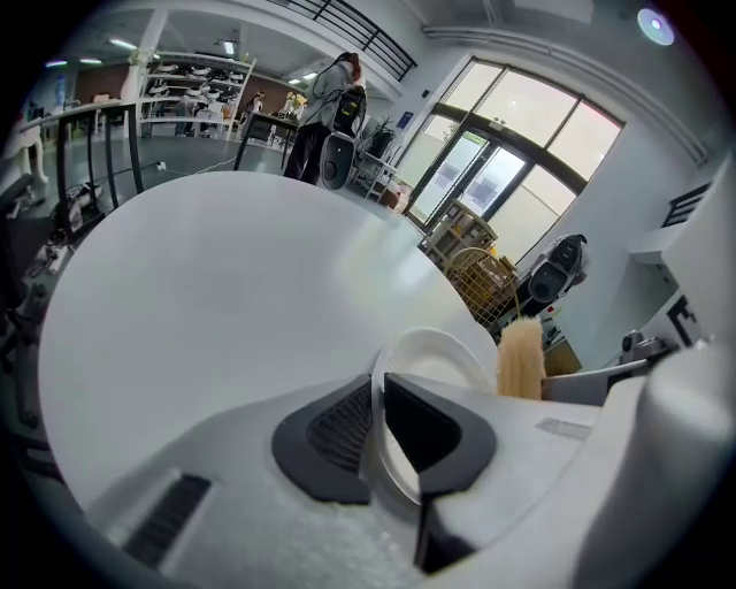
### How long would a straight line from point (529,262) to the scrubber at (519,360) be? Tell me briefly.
My estimate is 3322 mm.

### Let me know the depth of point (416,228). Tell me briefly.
Estimated at 3545 mm.

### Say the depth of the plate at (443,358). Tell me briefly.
It's 163 mm away.

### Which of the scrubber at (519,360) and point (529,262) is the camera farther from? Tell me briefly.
It would be point (529,262).

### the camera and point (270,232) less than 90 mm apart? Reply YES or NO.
NO.

